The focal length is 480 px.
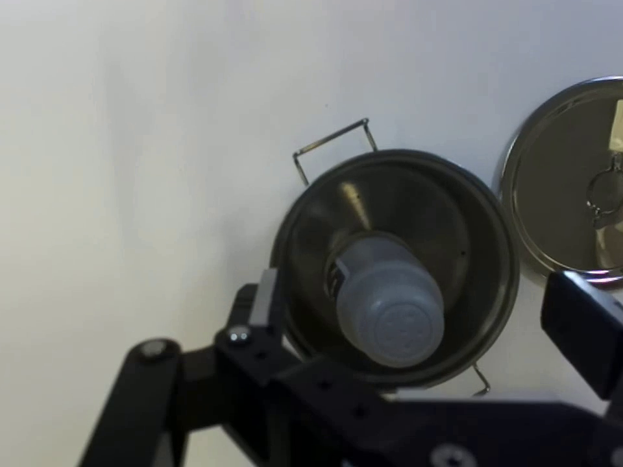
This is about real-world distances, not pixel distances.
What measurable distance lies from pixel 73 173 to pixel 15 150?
0.027m

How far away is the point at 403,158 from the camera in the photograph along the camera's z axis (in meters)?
0.198

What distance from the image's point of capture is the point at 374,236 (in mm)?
201

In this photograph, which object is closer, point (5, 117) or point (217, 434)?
point (5, 117)

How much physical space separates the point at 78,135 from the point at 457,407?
0.197 m

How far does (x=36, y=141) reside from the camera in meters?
0.217

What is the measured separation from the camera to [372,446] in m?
0.076

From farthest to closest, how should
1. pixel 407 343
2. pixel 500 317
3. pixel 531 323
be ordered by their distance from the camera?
1. pixel 531 323
2. pixel 500 317
3. pixel 407 343

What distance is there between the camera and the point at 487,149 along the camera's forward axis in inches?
8.50

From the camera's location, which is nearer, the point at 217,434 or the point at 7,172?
the point at 7,172

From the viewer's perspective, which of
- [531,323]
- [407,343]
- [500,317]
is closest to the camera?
[407,343]

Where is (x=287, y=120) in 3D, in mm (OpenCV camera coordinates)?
(-11, -51, 214)

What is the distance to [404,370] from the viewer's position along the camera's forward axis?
0.204 metres

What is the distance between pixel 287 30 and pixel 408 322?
137mm

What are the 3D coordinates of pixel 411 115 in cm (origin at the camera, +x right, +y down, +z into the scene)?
(4.5, -5.3, 21.4)

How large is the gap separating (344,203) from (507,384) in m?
0.126

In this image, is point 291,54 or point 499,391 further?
point 499,391

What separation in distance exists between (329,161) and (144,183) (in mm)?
85

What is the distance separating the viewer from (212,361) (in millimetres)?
113

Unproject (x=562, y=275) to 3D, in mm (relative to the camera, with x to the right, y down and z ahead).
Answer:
(81, 14, 151)

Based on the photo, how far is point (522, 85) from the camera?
211 millimetres

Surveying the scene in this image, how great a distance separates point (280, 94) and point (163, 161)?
0.061 m

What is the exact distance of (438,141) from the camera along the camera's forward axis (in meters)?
0.216
